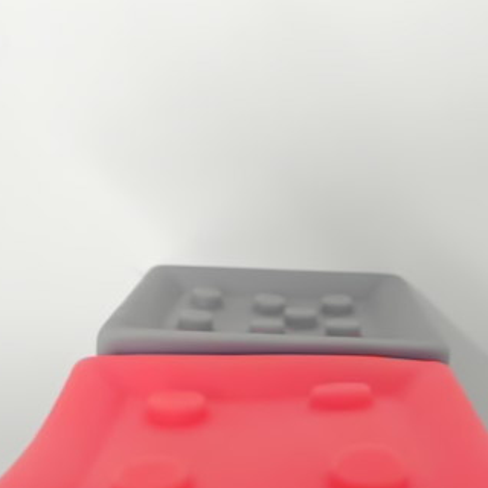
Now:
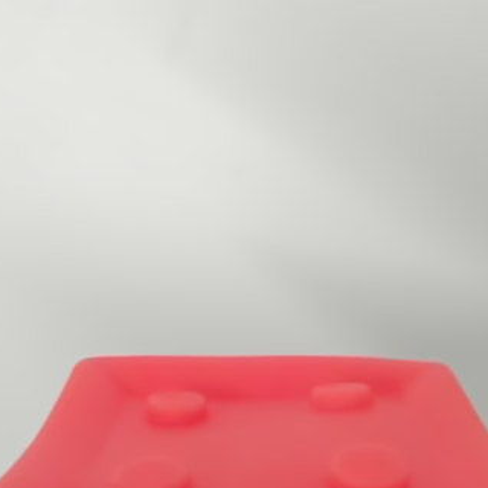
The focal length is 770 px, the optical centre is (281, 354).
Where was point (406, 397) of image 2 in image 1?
moved
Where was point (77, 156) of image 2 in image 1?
out of view
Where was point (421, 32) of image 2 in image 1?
out of view
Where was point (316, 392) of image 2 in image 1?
moved
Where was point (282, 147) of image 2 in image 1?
out of view
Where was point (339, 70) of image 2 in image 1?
out of view
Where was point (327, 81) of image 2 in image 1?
out of view
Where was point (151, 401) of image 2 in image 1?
moved
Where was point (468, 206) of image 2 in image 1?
out of view
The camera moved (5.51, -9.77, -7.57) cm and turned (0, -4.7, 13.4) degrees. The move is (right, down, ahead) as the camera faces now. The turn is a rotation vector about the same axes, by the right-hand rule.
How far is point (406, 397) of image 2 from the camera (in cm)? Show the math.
Match in image 1: it moved, so can't triangulate
Estimated depth ≈ 9.8 cm
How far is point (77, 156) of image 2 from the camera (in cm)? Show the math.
Match in image 1: out of view, so can't triangulate
Estimated depth ≈ 20.4 cm
